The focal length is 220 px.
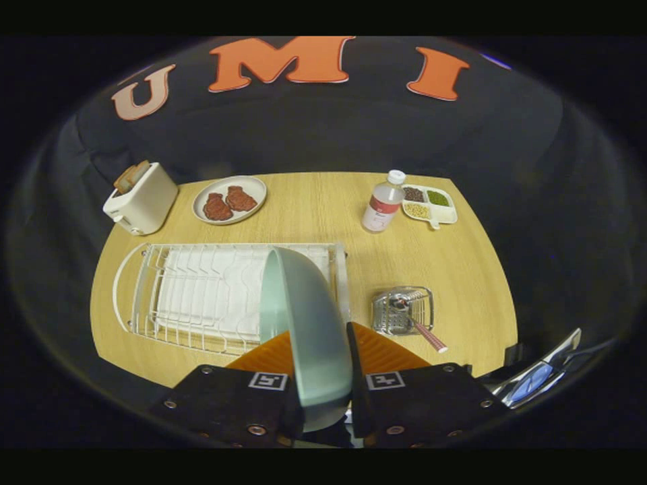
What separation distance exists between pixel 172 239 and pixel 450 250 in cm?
67.4

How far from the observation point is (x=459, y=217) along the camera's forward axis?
511mm

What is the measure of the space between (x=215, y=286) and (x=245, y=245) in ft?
0.380

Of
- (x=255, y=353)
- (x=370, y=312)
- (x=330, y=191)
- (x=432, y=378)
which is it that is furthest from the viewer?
(x=330, y=191)

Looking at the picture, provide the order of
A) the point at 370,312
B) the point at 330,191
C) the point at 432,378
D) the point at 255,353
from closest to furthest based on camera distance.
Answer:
1. the point at 432,378
2. the point at 255,353
3. the point at 370,312
4. the point at 330,191

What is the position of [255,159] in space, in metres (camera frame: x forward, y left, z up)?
(0.572, 0.193, 0.275)

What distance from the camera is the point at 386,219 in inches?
16.56

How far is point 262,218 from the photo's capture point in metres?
0.488

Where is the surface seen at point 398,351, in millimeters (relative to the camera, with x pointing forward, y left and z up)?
(96, -39, -65)

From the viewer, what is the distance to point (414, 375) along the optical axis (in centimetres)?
6.8

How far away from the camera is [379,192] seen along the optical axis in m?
0.381

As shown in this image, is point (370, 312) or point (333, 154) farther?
point (333, 154)

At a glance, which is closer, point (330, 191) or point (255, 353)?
point (255, 353)

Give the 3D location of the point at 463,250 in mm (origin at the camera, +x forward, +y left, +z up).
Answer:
(469, -346, -20)

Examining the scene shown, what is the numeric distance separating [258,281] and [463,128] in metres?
0.711

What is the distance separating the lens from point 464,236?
1.599 feet

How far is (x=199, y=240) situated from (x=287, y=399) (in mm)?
483

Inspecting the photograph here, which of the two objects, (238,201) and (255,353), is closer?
(255,353)

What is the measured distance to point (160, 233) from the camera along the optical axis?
0.461 metres

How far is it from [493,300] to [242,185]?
0.730 meters

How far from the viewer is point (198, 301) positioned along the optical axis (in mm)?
382

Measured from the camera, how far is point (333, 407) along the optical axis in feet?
0.239

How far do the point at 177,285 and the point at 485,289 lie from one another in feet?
2.352
